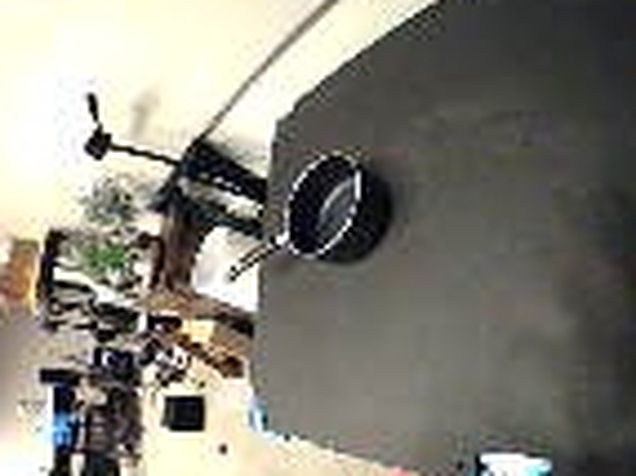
Give me the depth of the point at column 189, row 113. Report lengths in centimeters. Round it. Tell me briefly.
The point at column 189, row 113 sits about 108 centimeters away.
The point at column 473, row 340 is less than 90 centimeters from camera, true? Return a boolean.
True
What's the distance to the black container located at column 326, row 211 from the camera position (centimeters)? Round it. Tell me briefly.
It's roughly 74 centimeters from the lens.
